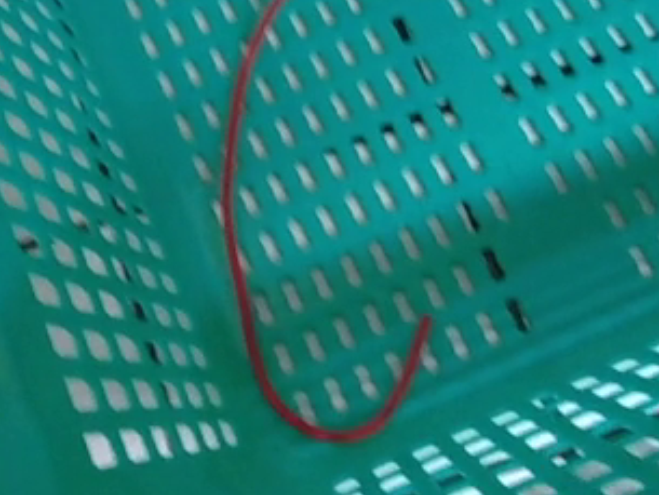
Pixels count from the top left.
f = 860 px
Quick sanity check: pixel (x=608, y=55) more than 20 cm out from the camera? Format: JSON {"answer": true}
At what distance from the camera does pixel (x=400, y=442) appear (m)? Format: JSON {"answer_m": 0.224}
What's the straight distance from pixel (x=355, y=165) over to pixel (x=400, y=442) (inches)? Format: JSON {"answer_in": 3.1}
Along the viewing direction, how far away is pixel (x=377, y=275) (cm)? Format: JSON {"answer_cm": 24.1}
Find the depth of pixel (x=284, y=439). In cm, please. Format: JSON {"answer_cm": 22.8}
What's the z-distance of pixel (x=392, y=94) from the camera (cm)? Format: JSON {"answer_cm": 25.4}
